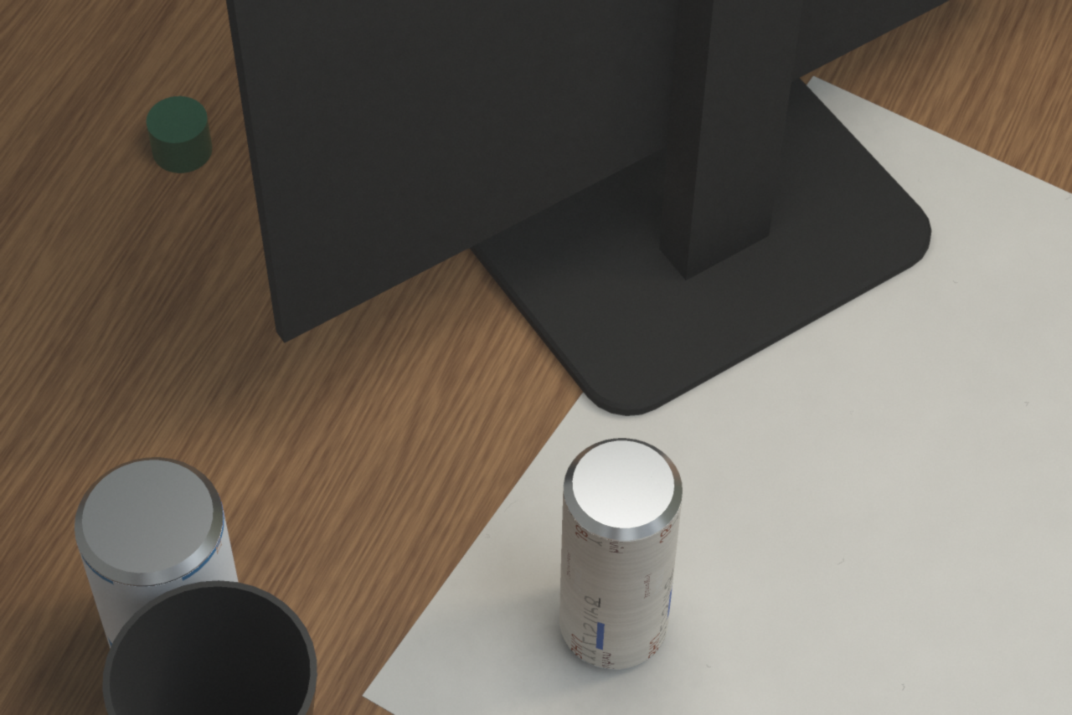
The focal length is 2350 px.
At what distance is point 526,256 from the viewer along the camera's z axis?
126.5 centimetres

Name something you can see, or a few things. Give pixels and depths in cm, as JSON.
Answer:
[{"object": "can", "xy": [618, 552], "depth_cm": 103.9}, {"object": "monitor", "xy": [548, 116], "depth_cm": 111.8}]

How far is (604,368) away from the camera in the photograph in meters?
1.23

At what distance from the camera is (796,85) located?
1.33m

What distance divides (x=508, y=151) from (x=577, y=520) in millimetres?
192

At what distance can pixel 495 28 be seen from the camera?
1.04 m

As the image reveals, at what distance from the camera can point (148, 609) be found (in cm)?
102.8

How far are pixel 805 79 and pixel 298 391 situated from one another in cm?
35.2

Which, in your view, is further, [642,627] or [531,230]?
[531,230]

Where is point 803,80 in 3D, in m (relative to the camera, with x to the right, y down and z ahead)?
(0.153, -0.159, 1.350)

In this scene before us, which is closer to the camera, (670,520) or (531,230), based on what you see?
(670,520)

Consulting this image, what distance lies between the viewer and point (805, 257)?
1.27 meters

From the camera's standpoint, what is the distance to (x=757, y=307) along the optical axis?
4.092 feet

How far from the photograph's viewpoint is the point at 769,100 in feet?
3.84

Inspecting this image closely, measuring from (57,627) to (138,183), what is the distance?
0.905 ft

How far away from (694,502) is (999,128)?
0.31 m

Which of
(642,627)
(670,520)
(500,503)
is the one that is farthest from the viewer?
(500,503)

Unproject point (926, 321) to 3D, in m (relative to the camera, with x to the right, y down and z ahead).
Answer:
(0.208, -0.019, 1.255)
